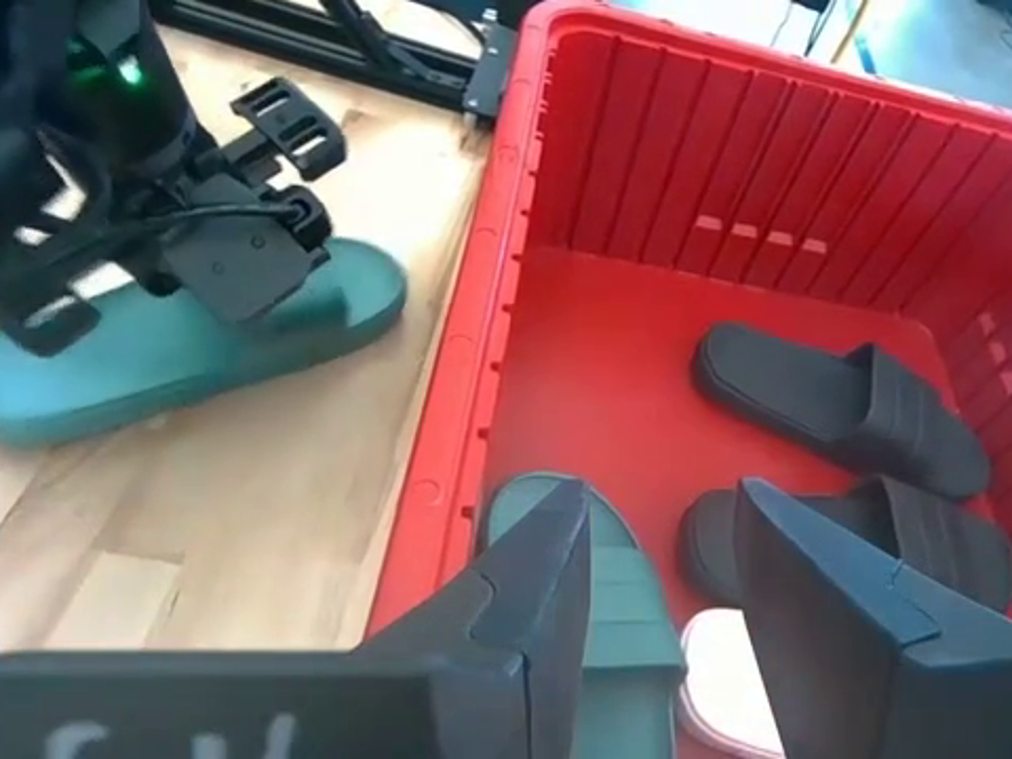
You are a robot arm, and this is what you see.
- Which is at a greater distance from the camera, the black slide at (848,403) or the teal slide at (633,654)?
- It would be the black slide.
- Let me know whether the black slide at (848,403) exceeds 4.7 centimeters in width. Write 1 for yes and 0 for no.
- 1
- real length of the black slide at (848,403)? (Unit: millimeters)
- It's about 233 millimeters long.
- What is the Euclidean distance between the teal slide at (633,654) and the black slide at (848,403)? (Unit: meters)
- 0.276 meters
